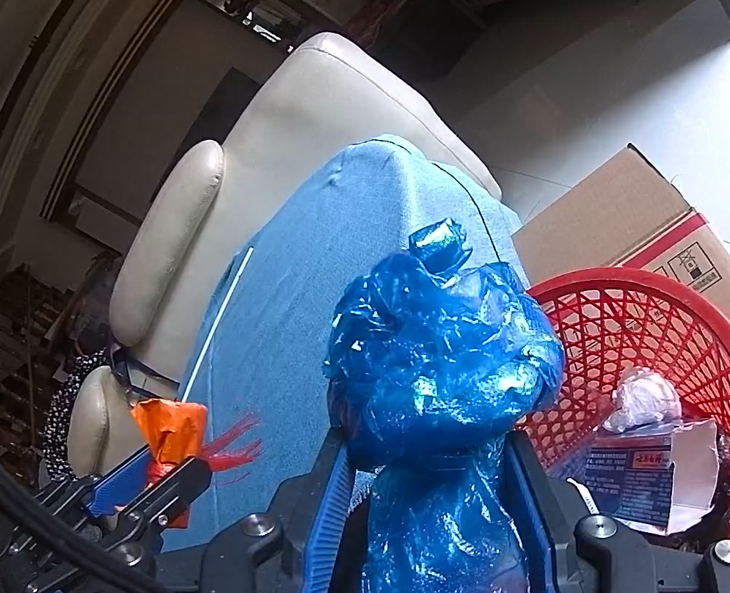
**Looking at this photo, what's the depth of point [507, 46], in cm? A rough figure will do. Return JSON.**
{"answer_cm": 193}

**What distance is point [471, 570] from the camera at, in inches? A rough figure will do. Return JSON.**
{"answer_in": 3}

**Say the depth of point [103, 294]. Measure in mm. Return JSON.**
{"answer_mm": 3506}

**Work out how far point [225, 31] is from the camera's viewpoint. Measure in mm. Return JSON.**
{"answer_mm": 4020}

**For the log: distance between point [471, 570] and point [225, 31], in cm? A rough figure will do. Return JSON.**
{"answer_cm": 510}

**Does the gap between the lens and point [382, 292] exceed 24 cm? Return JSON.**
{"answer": false}

